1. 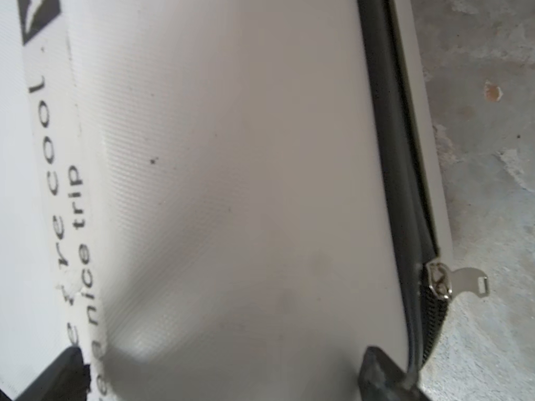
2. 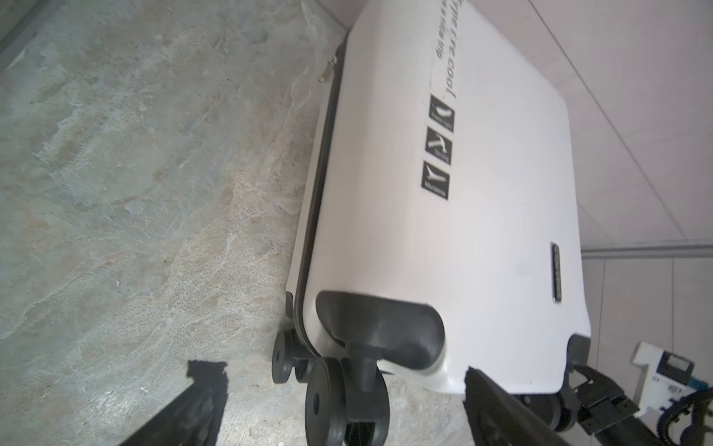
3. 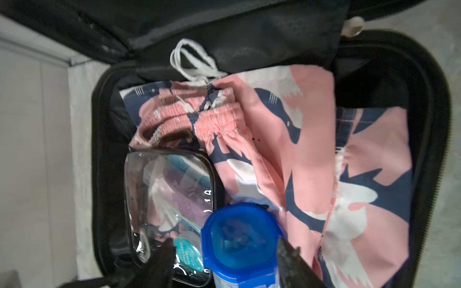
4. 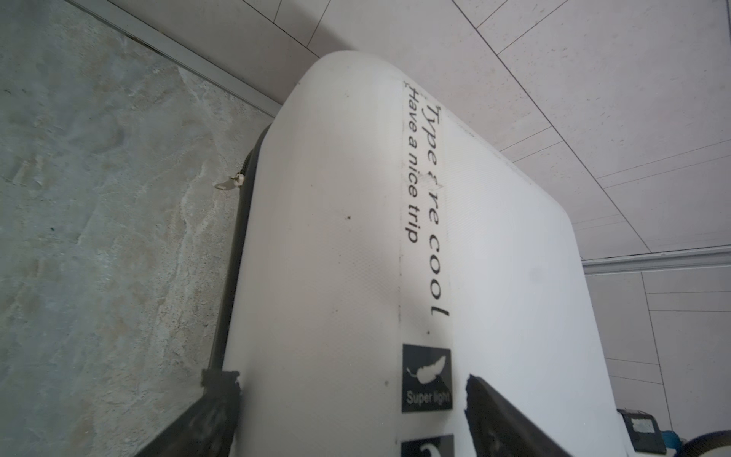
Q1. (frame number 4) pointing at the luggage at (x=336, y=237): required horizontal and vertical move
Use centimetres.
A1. 0.6 centimeters left, then 4.5 centimeters up

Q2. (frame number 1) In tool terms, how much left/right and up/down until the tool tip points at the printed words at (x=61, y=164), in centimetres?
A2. 4.0 centimeters left, then 4.5 centimeters up

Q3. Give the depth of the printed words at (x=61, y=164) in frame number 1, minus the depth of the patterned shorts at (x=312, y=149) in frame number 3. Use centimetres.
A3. -3.4 centimeters

